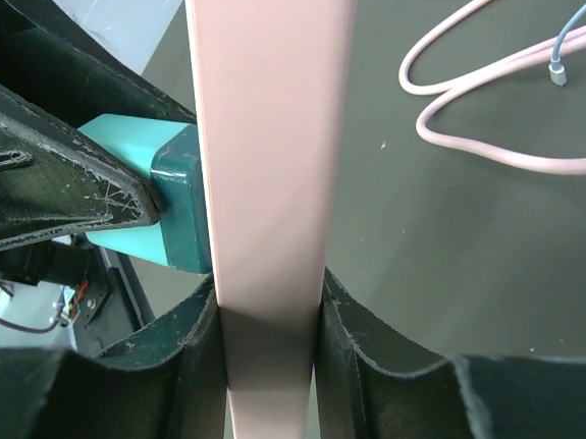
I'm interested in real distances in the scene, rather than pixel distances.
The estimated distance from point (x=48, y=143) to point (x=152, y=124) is 28 mm.
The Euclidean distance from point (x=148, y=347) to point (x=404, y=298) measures 231 mm.
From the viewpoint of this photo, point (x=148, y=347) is 73 mm away.
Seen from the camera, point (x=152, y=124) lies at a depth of 114 mm.
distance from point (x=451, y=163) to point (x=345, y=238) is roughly 97 mm
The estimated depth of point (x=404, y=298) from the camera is 277 mm.
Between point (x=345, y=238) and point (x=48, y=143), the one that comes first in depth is point (x=48, y=143).
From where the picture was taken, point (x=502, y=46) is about 285 mm away.
